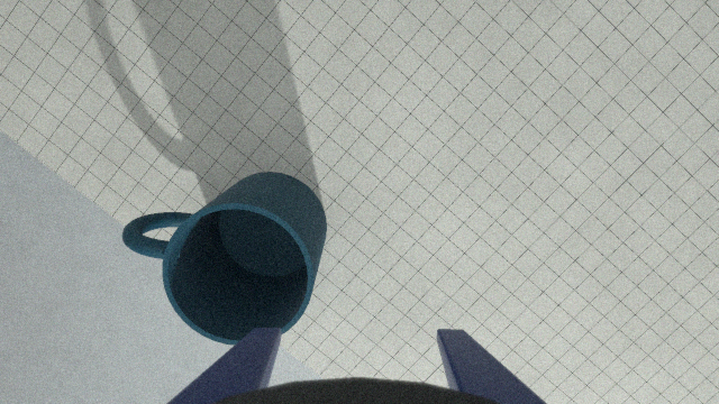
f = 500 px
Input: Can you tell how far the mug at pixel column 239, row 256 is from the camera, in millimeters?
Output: 345
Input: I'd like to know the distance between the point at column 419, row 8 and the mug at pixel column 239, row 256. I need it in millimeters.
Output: 204
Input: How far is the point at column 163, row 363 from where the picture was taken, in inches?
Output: 53.4
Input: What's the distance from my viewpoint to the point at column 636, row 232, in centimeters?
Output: 34.4
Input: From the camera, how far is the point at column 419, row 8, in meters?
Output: 0.312
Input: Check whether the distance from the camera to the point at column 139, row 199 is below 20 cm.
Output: nope
